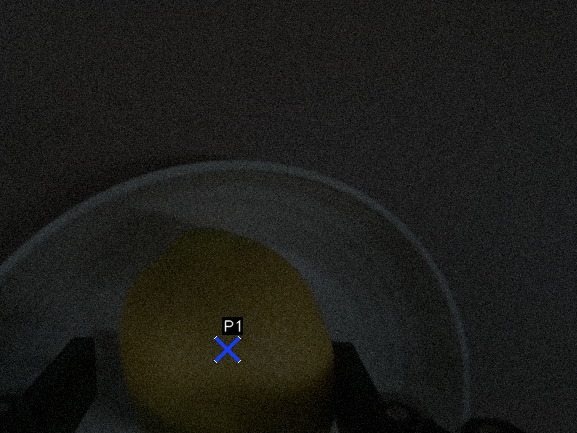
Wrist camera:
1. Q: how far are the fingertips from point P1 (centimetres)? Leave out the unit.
5.8
